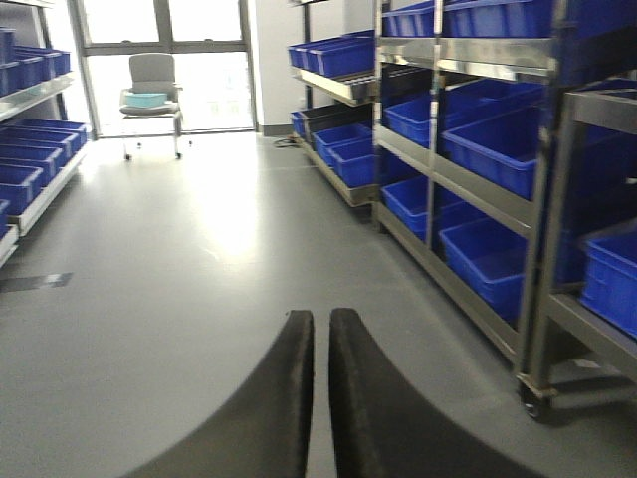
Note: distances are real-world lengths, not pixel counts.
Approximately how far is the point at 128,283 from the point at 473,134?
1581mm

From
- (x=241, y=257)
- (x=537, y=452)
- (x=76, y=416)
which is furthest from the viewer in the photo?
(x=241, y=257)

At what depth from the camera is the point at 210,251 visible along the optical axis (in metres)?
2.512

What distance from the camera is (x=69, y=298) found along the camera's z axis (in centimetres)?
209.8

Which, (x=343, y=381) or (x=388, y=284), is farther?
(x=388, y=284)

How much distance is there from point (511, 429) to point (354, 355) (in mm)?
1398

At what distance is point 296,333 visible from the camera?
3.50 inches

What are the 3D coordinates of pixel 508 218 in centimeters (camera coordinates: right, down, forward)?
(49.9, -1.1, 130.0)

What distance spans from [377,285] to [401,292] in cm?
11.0

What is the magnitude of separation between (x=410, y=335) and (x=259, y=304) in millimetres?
643

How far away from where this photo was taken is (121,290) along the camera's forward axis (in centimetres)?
215.5

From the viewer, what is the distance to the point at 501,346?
1.471 m

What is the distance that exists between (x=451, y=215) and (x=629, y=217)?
0.695 meters

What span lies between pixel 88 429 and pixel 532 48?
151.3 centimetres

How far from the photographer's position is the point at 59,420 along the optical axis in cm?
143.0

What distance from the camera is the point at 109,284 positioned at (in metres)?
2.207

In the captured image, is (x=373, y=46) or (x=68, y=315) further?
(x=373, y=46)

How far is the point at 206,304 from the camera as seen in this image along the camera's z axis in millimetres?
2017

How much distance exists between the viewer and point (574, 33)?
1.108 meters

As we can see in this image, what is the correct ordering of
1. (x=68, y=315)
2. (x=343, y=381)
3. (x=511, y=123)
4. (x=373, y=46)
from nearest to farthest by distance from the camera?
(x=343, y=381) < (x=511, y=123) < (x=68, y=315) < (x=373, y=46)

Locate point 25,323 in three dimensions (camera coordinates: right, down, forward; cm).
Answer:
(-112.7, 38.7, 192.0)

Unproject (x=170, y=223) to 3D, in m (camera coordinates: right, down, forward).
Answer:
(-0.864, 0.005, 2.908)

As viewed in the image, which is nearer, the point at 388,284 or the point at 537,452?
the point at 537,452
